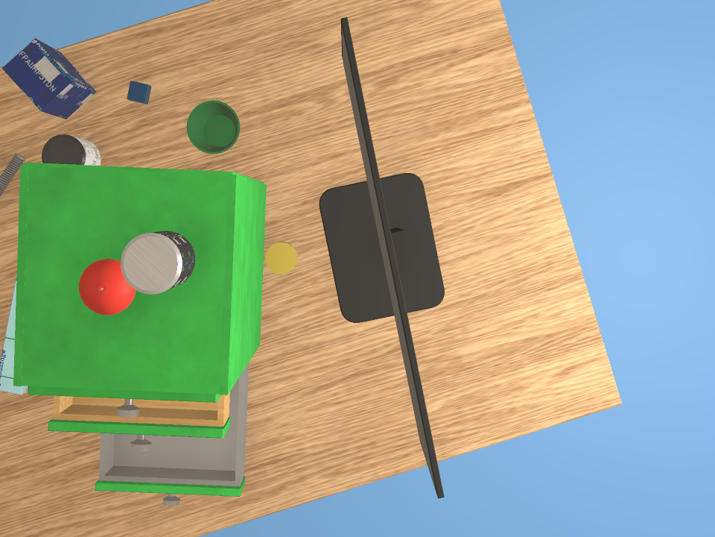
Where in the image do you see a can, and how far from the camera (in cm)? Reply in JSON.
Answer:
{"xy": [70, 151], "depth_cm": 183.3}

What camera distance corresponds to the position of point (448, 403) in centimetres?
197.8

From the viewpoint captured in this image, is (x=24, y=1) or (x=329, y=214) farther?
(x=24, y=1)

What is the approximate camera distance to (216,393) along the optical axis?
143.6 cm

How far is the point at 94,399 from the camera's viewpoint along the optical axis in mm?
1644

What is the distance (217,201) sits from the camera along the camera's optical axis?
1.43 m

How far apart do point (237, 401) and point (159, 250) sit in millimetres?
697

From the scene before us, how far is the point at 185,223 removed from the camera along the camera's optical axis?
1.43 m

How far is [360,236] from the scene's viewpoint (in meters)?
1.95

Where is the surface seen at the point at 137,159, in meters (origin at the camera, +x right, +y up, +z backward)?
(-0.352, 0.173, -1.956)

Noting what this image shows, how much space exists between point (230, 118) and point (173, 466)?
1.851 ft

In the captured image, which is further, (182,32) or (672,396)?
(672,396)

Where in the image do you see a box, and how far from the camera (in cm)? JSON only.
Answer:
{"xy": [49, 80], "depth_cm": 178.7}

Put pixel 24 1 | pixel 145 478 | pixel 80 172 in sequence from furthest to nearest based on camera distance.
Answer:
pixel 24 1
pixel 145 478
pixel 80 172

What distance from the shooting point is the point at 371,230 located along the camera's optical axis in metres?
1.95

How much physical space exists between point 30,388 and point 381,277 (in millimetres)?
677

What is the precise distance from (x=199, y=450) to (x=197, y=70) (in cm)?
60.8

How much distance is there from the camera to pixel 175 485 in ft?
6.18

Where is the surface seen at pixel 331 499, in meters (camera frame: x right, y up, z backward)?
(-0.061, -0.528, -2.805)
